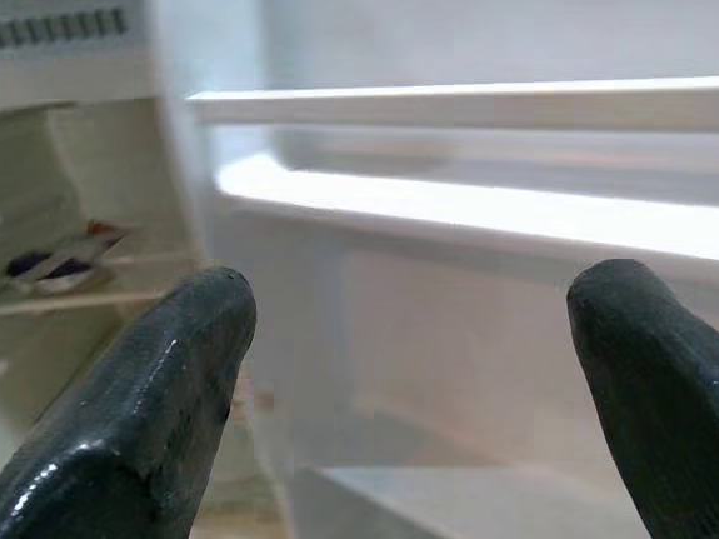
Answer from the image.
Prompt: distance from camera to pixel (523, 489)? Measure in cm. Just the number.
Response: 31.9

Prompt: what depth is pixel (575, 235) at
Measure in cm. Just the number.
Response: 16.4

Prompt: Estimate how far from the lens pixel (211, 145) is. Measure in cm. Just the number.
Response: 26.2

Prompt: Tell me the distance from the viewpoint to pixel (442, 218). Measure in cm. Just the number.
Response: 19.4

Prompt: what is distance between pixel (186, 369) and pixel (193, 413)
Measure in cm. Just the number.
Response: 0.7

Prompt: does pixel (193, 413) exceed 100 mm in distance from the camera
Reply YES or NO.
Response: NO

